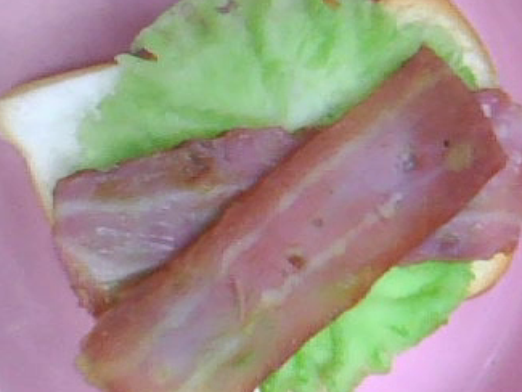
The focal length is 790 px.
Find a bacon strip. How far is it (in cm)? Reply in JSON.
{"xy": [195, 334], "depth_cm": 20.7}
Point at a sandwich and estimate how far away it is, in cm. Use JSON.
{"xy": [285, 185], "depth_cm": 20.7}
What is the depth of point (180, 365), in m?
0.207
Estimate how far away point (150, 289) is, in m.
0.199
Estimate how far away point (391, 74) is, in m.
0.218
